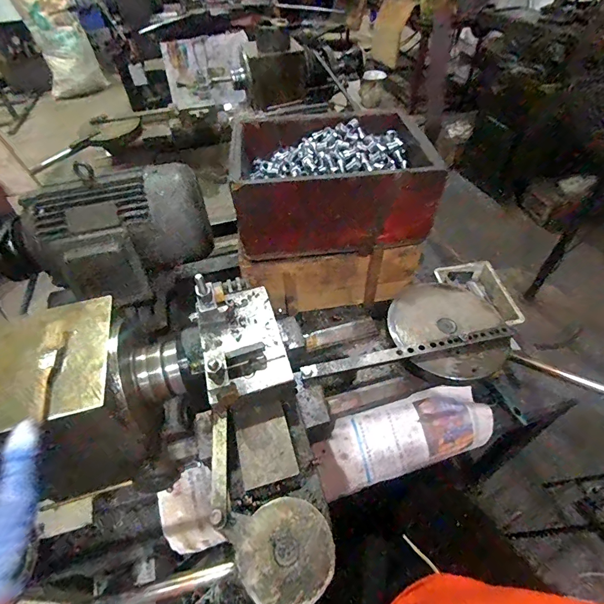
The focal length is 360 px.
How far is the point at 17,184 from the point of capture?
79.6 cm

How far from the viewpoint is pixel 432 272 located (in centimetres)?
82.5

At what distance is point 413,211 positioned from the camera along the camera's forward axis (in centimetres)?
62.6

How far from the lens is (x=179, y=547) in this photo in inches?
21.63

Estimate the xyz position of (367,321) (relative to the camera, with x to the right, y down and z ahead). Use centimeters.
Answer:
(11.3, 3.3, 62.5)

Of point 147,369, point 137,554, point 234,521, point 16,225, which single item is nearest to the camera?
point 234,521

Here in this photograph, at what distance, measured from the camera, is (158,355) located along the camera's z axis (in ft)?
1.471

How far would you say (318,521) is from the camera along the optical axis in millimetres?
395

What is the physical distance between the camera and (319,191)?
0.584 metres

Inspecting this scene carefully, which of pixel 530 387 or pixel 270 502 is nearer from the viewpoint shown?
pixel 270 502

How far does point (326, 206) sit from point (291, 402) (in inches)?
12.66

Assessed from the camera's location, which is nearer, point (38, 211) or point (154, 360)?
point (154, 360)

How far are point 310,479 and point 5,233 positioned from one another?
2.232 feet

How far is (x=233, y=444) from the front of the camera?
468 millimetres

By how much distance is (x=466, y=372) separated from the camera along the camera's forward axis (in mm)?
540

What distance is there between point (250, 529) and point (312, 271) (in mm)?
438

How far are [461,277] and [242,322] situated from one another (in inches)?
20.86

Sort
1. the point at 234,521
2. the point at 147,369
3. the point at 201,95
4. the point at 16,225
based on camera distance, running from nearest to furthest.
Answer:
the point at 234,521
the point at 147,369
the point at 16,225
the point at 201,95

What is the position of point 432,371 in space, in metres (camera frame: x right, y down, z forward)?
(0.196, 0.104, 0.543)

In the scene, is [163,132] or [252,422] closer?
[252,422]

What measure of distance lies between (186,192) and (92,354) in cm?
36.6

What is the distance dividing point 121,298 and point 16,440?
0.409m

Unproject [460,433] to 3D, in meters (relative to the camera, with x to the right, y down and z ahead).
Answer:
(0.259, 0.215, 0.595)
